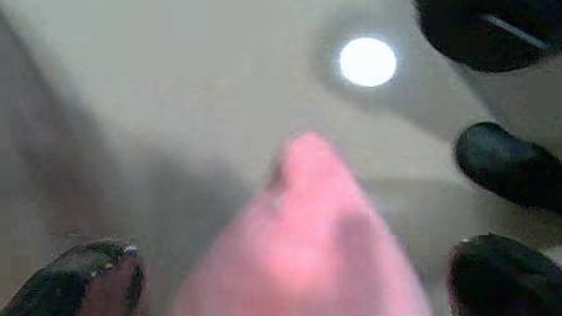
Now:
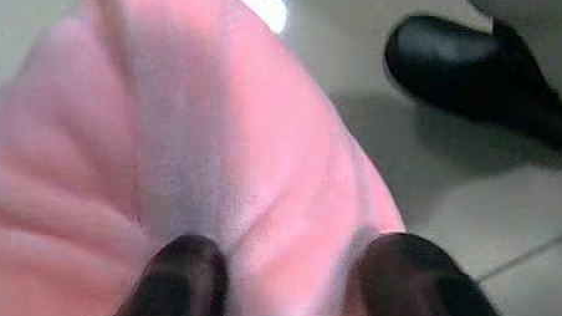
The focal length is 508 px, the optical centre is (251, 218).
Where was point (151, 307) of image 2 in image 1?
on the gripper
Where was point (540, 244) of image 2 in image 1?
out of view
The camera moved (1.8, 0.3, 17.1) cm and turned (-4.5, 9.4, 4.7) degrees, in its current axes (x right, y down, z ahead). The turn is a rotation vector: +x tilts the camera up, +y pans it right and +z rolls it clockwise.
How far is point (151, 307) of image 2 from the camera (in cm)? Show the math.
Match in image 1: it moves with the camera, so can't triangulate
Depth: about 7.3 cm
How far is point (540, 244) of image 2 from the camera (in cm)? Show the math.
Match in image 1: out of view, so can't triangulate
Depth: about 43.9 cm
